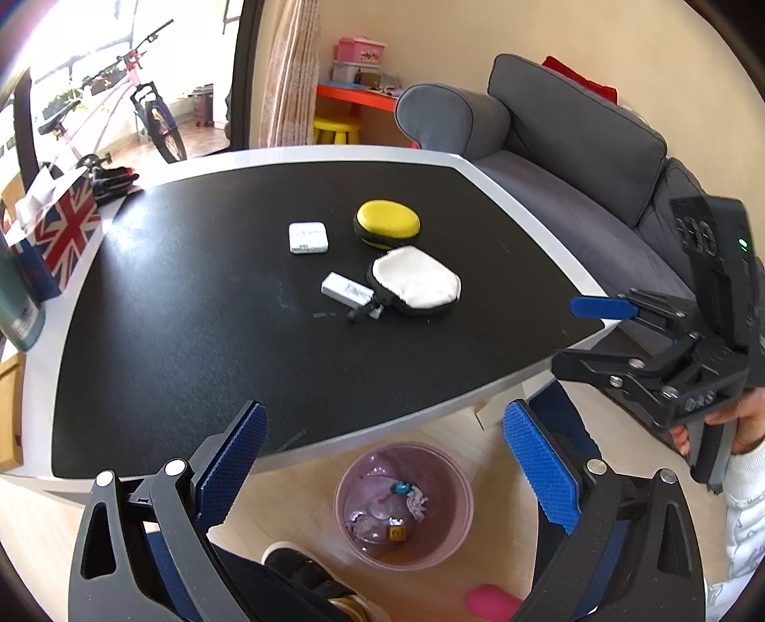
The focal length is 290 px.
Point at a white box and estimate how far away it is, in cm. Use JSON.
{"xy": [309, 238], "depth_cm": 28.9}
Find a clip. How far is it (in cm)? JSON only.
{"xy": [347, 292], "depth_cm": 25.2}
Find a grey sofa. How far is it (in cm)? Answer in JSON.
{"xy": [574, 158], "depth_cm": 81.3}
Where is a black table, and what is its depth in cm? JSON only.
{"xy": [191, 335], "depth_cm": 20.2}
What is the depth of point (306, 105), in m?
1.041
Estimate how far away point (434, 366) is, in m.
0.234
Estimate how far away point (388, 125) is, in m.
1.361
